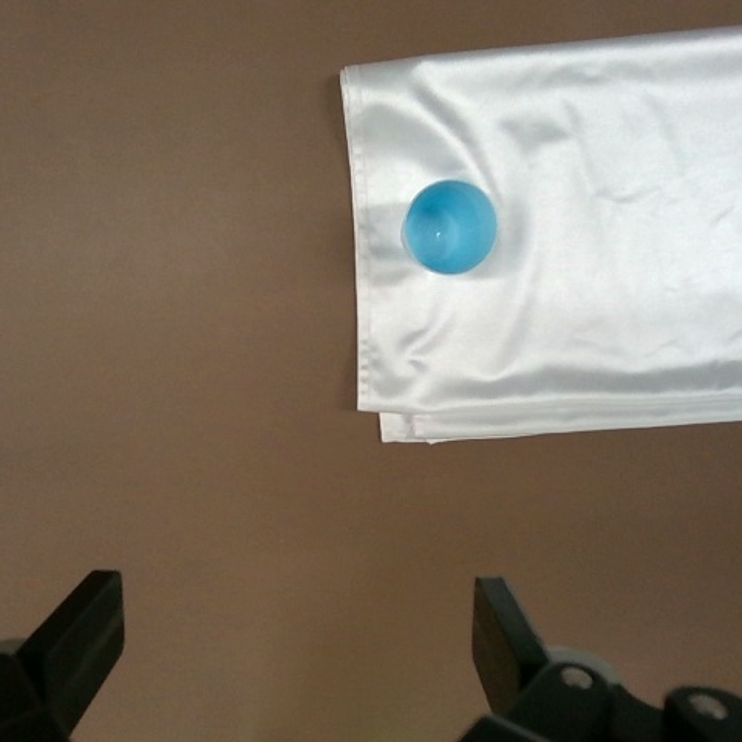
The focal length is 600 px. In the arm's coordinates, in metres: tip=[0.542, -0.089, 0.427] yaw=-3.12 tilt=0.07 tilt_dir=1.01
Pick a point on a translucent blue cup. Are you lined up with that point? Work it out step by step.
Translucent blue cup: at (450, 223)
Where the gripper would land: (344, 377)
Error right in the picture: about 0.087 m
Error up in the picture: about 0.135 m
Picture right, in the arm's axes = (cos(yaw), sin(yaw)) = (cos(-3.12), sin(-3.12)) = (-1.000, -0.022)
Picture up, in the arm's axes = (-sin(yaw), cos(yaw)) = (0.022, -1.000)
Move = error right * picture right + error up * picture up = 0.087 * (-1.000, -0.022) + 0.135 * (0.022, -1.000) = (-0.084, -0.137) m
New position = tip + move = (0.542, -0.089) + (-0.084, -0.137) = (0.458, -0.226) m
Length of the move = sqrt((-0.084)^2 + (-0.137)^2) = 0.161 m
Lined up (within 0.02 m)? 0.161 >= 0.02, so no
